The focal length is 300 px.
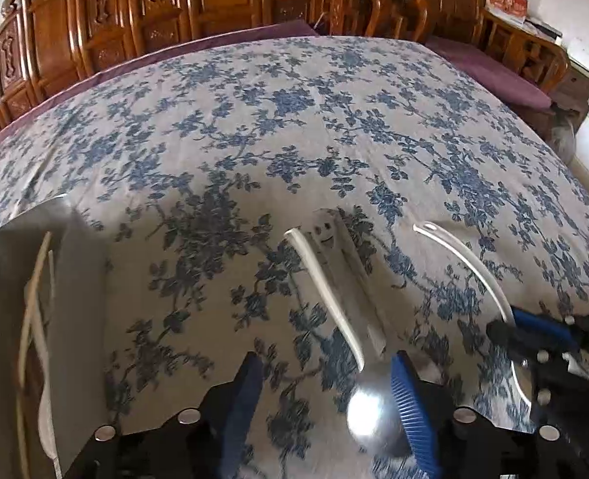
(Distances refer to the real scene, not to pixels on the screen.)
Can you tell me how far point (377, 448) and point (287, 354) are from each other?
0.070m

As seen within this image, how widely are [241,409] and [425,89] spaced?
434mm

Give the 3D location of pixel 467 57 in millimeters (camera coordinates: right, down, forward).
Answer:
(563, -663, 780)

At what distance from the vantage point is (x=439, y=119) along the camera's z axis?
1.016 feet

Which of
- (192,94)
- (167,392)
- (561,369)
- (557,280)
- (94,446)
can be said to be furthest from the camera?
(192,94)

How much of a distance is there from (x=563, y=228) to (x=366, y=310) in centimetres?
24.1

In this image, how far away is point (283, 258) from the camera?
19.3 cm

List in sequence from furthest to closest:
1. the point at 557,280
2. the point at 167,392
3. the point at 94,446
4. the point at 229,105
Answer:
the point at 229,105 → the point at 557,280 → the point at 167,392 → the point at 94,446

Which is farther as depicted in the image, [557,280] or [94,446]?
[557,280]

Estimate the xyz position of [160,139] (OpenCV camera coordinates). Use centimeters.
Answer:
(-14.2, -10.9, 28.4)

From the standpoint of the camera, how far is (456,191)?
0.234 meters

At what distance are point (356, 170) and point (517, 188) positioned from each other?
17.3 cm

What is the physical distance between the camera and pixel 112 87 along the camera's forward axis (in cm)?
41.1

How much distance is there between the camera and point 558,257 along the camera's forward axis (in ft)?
0.636

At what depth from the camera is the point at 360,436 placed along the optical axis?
0.393 feet

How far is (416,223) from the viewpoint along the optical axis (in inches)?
8.28

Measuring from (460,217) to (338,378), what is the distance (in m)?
0.160

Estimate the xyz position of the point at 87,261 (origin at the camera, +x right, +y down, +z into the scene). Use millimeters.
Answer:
(-140, 9, 166)

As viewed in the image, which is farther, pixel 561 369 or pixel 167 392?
pixel 167 392

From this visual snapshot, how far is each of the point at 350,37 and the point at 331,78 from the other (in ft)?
0.837

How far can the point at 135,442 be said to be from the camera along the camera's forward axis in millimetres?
62

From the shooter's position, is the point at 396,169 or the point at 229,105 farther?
the point at 229,105

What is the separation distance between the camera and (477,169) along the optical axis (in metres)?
0.256
